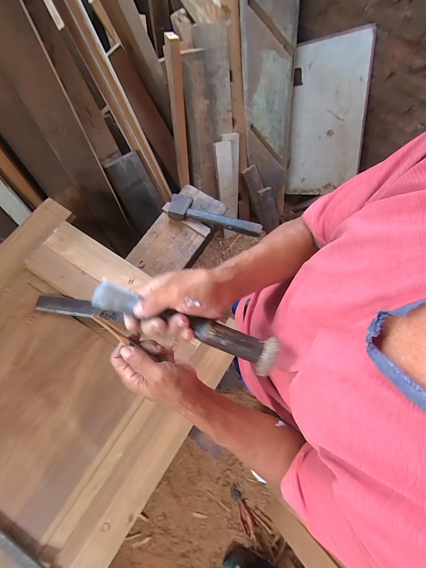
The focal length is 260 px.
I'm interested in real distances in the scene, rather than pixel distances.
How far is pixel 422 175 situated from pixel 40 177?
1063mm

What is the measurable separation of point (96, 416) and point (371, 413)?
27.82 inches

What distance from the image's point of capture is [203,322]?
33.1 centimetres

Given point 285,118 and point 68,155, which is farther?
point 285,118

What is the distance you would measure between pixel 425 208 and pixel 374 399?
0.16 m

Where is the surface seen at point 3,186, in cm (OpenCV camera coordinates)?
(-68.1, -31.7, 83.5)

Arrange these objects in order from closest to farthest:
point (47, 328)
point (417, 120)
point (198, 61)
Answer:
point (47, 328) < point (198, 61) < point (417, 120)

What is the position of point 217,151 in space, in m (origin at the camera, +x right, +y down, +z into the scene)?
(0.019, -0.617, 1.195)

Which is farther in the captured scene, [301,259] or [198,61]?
[198,61]

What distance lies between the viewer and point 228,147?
1217 millimetres

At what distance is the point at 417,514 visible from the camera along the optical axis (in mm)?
176

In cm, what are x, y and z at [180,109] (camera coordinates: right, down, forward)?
(-12.6, -67.5, 99.5)

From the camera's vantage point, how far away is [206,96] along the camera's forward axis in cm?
105.7

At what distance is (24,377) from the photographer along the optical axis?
0.71m

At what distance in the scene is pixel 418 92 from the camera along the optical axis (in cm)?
106.8

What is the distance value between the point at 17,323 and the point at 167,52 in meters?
0.99

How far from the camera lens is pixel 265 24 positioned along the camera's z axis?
3.085 ft

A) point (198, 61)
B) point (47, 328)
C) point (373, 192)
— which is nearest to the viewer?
point (373, 192)

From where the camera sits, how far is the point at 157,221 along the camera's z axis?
94.2cm

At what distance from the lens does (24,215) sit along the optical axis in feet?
3.04

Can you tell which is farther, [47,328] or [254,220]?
[254,220]

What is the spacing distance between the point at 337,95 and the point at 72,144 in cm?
111.5

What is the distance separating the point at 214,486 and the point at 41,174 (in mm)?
1517
